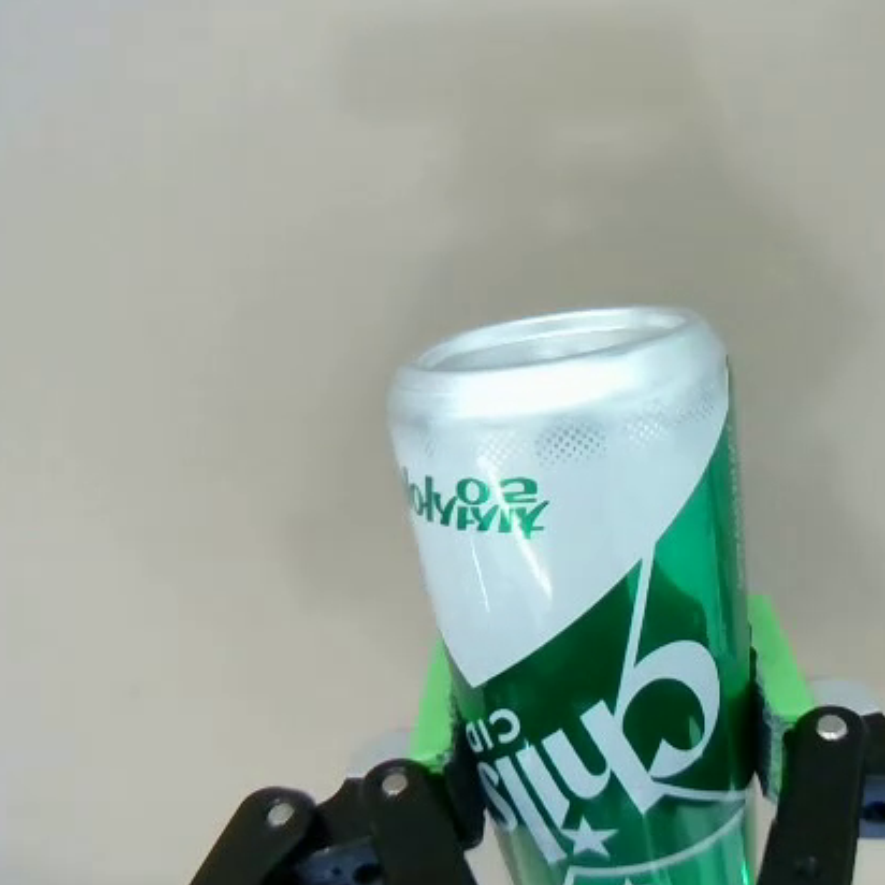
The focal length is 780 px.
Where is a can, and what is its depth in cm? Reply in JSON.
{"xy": [568, 454], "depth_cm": 9.6}
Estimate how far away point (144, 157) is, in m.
0.168
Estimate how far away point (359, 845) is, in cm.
9.3
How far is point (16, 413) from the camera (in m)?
0.187
